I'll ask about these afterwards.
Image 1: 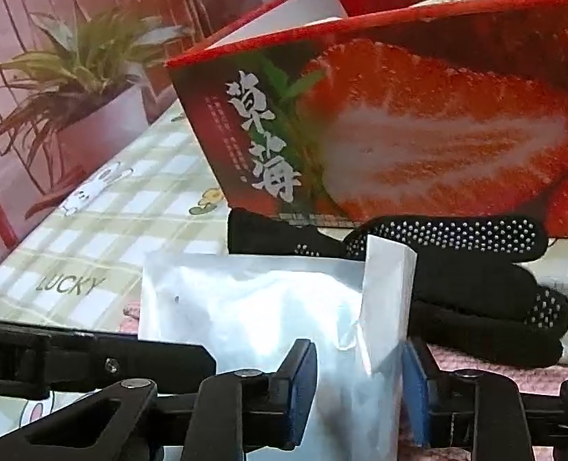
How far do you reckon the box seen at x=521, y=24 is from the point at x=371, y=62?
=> 75 millimetres.
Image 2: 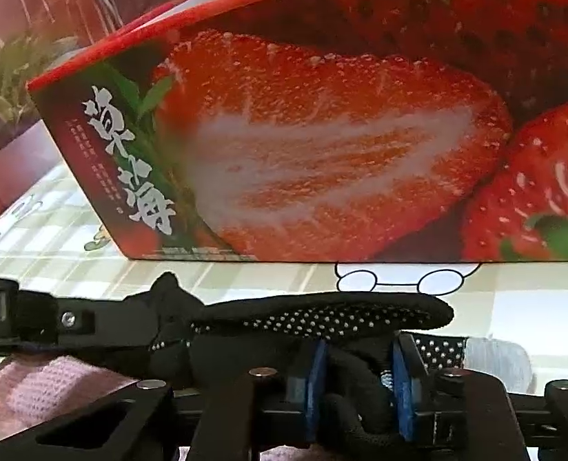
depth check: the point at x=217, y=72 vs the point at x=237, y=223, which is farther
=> The point at x=237, y=223.
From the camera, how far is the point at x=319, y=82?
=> 176 millimetres.
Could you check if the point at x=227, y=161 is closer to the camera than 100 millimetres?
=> No.
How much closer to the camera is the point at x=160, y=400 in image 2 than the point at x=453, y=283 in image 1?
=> 111 millimetres.
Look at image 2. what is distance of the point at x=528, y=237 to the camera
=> 178 millimetres.
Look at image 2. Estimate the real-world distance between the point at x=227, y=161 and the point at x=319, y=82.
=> 63 millimetres.
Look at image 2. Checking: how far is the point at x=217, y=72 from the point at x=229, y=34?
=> 18 millimetres.
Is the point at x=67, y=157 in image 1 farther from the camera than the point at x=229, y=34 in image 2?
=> Yes.
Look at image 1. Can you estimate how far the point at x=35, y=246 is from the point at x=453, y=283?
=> 449 millimetres.
